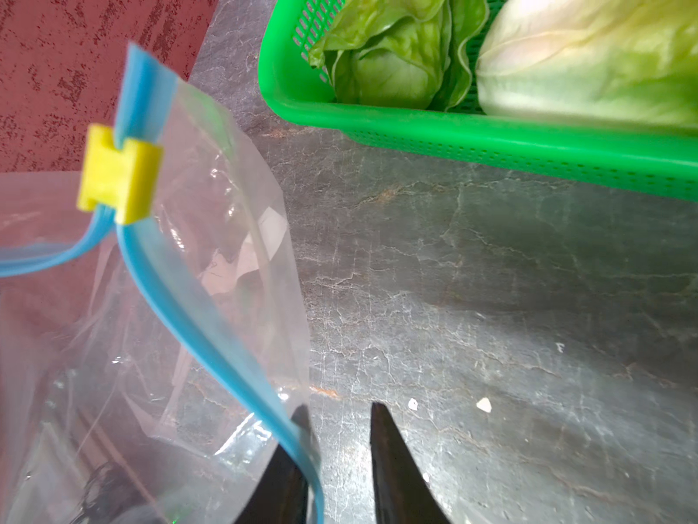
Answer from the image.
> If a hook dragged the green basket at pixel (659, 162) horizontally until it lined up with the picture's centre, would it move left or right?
left
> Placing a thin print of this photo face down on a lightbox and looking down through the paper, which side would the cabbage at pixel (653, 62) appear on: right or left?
left
